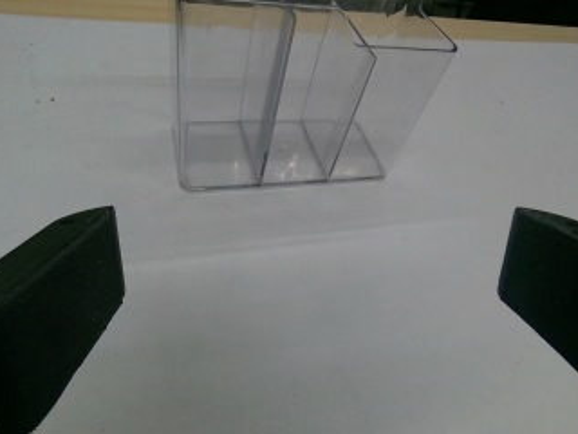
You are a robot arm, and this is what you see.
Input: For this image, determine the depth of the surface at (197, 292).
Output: 17.6 cm.
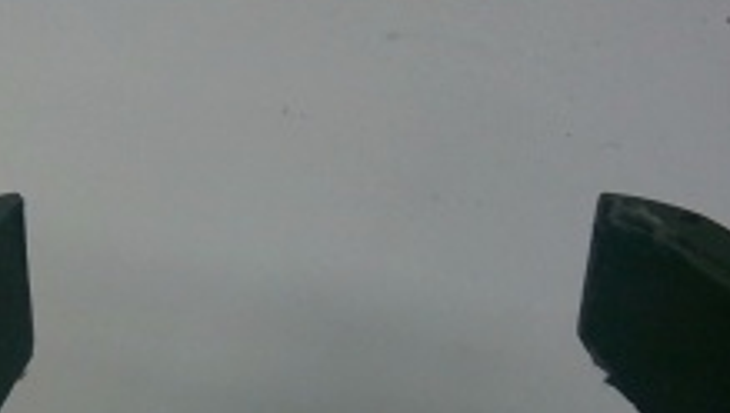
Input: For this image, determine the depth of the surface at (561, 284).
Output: 20.4 cm.
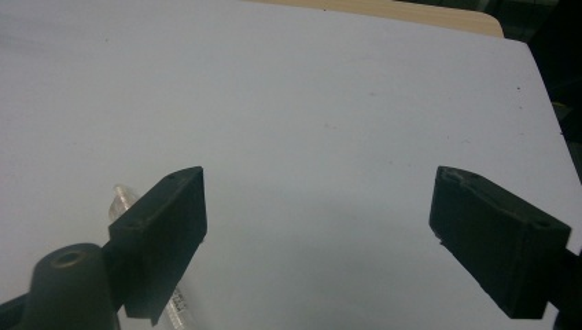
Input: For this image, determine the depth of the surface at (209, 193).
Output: 18.5 cm.
